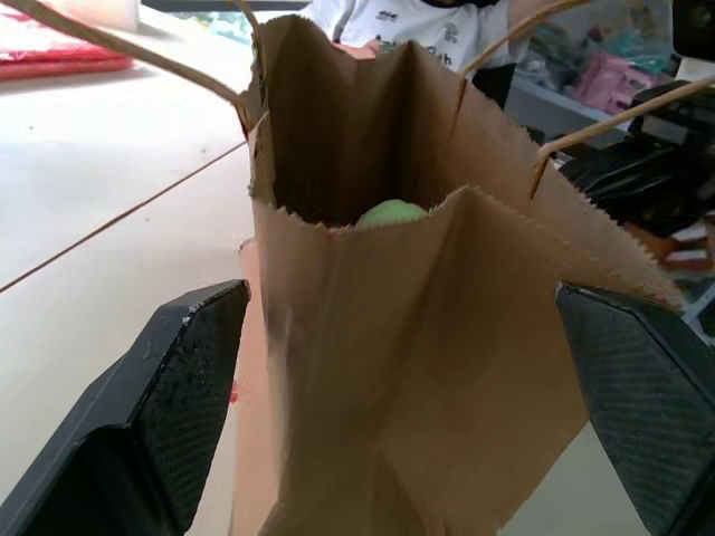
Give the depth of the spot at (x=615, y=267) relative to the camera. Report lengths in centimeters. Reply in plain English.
The spot at (x=615, y=267) appears at a camera distance of 10.5 centimeters.
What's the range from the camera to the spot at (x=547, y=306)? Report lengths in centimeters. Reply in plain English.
From the lens, the spot at (x=547, y=306) is about 9.9 centimeters away.
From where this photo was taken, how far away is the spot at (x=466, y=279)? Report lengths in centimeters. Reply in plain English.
The z-distance from the camera to the spot at (x=466, y=279) is 10.4 centimeters.
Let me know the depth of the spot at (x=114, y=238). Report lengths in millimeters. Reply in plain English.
The range from the camera to the spot at (x=114, y=238) is 275 millimeters.
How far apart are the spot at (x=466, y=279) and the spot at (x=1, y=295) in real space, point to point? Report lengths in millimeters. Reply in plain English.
The real-world distance between the spot at (x=466, y=279) and the spot at (x=1, y=295) is approximately 236 millimeters.
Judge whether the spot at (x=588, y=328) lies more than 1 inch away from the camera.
Yes.
